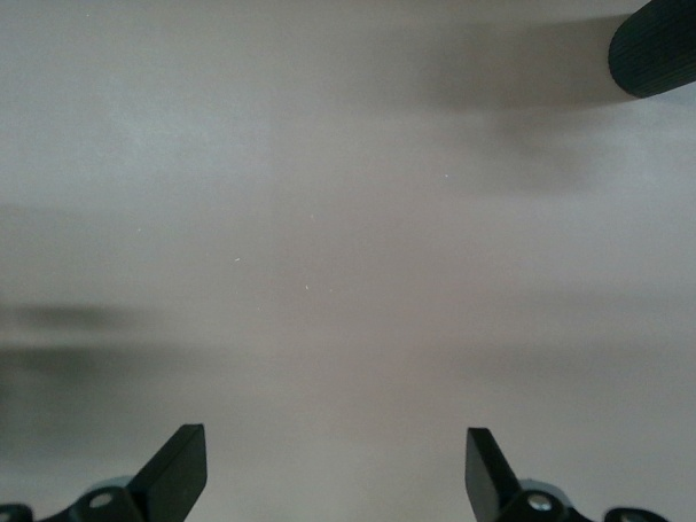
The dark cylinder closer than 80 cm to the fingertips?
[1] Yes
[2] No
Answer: [1] Yes
